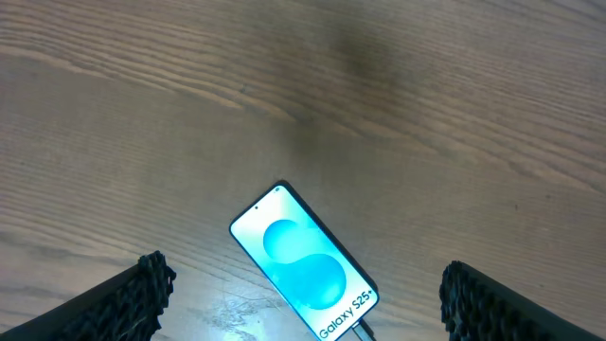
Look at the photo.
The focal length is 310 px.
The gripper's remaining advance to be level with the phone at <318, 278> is 15.8 centimetres.
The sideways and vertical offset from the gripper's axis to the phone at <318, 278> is 1.4 centimetres to the right and 16.1 centimetres down.
